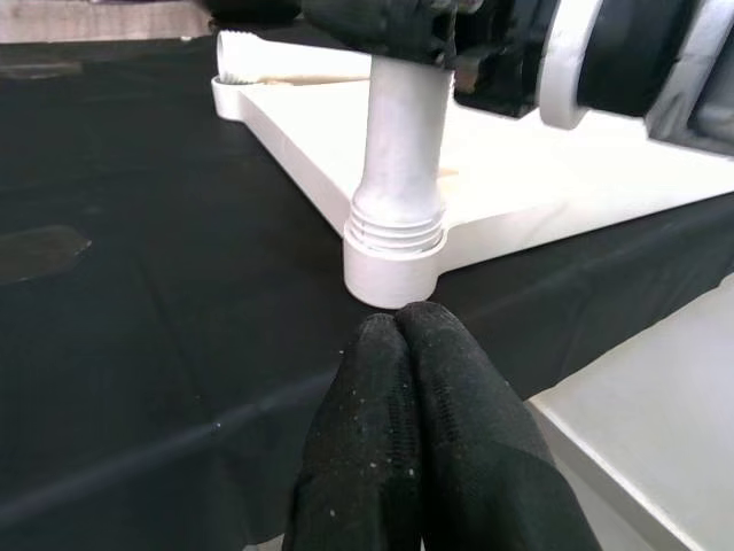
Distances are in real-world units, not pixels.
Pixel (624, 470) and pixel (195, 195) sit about 866 millimetres from each other.
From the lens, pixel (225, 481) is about 220 millimetres away.
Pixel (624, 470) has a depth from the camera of 833 millimetres.
